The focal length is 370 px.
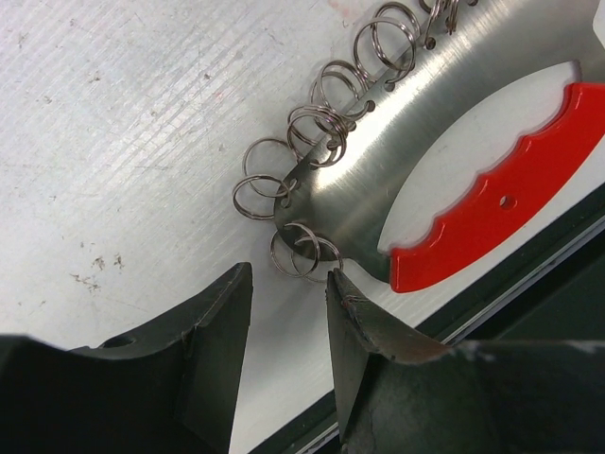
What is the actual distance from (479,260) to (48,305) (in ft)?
0.62

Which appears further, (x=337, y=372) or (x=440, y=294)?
(x=440, y=294)

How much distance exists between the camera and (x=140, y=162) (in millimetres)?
142

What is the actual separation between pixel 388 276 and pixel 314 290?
0.03 meters

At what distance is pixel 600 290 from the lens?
179 millimetres

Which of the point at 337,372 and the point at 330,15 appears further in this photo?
the point at 330,15

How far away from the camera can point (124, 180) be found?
5.66 inches

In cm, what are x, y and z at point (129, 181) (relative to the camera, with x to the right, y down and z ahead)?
(-6.7, -1.9, 14.4)

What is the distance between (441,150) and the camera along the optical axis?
0.492 feet

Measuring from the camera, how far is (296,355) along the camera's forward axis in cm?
17.5

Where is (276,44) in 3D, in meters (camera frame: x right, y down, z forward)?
(-0.009, -0.067, 0.133)

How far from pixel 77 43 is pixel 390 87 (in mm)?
114

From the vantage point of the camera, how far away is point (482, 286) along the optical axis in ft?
0.57

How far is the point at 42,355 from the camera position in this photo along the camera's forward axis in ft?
0.12

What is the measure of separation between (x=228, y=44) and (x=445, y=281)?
0.13 metres

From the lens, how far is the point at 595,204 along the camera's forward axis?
167 millimetres

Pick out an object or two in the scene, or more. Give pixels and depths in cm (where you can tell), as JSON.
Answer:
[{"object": "keyring", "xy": [412, 64]}, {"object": "dark rail", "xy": [529, 313], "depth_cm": 18.2}]
